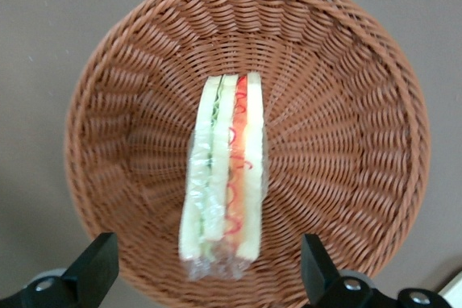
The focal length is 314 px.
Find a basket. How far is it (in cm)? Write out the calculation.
Pixel: (379, 102)
Endpoints: (85, 229), (406, 60)
Span in the image = sqrt((406 - 85)^2 + (229 - 60)^2) = 363 px
Actual span: about 28.9 cm
Depth = focal length * actual span / span in the image = 314 * 28.9 / 363 = 25.0 cm
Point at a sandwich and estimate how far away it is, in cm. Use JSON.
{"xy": [225, 173], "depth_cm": 20.8}
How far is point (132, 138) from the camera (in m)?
0.292
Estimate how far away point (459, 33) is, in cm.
28.3
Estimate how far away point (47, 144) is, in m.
0.305
